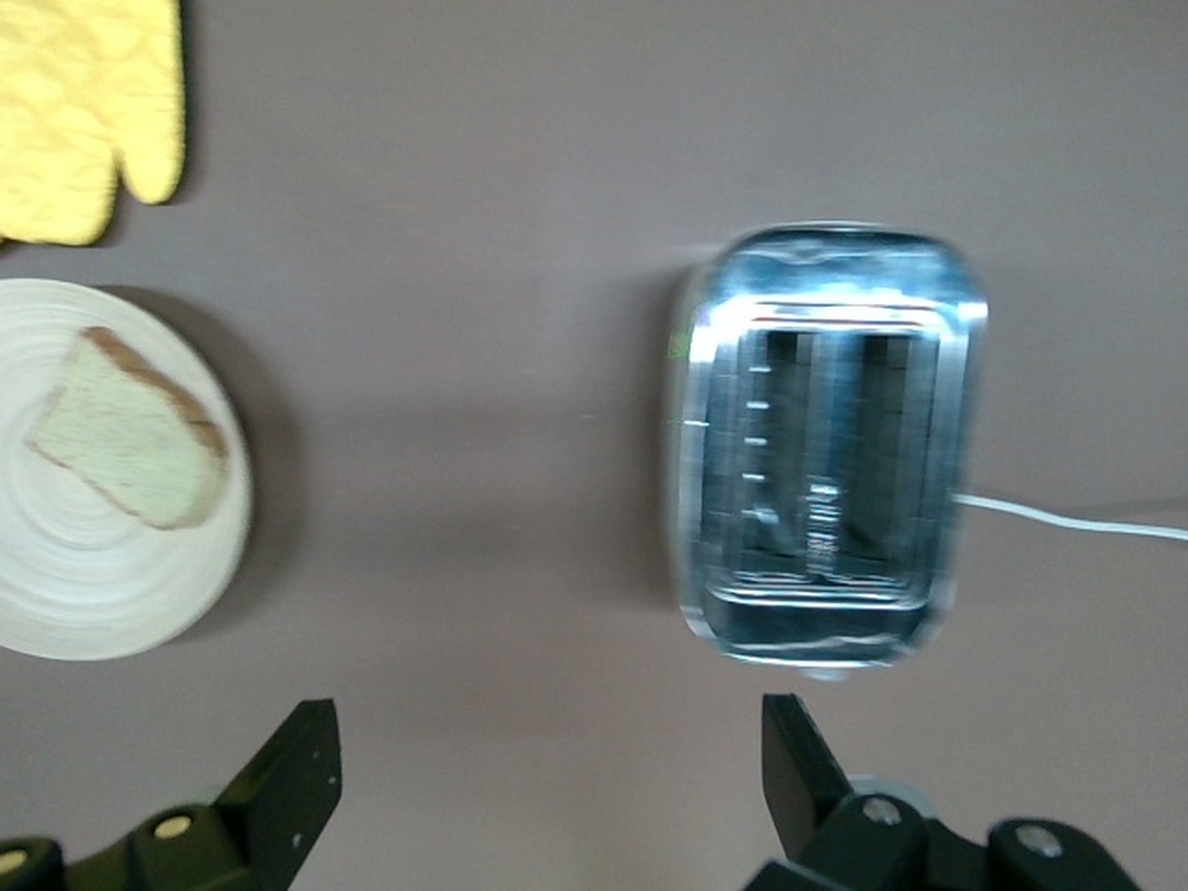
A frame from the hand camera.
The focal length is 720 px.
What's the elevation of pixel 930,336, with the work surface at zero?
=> Around 0.178 metres.
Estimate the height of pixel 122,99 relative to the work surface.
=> Around 0.016 metres.
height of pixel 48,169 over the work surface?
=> Around 0.022 metres.
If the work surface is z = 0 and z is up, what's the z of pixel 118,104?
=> Around 0.016 metres.
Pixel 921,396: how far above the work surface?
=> Around 0.173 metres.
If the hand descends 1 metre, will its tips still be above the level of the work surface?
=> No.
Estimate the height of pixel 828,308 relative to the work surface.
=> Around 0.183 metres.
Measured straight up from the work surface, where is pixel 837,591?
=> Around 0.175 metres.
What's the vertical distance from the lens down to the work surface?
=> Around 0.564 metres.
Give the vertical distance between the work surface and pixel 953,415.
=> Around 0.174 metres.
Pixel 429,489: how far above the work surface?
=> Around 0.000 metres.
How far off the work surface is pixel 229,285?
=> Around 0.000 metres.
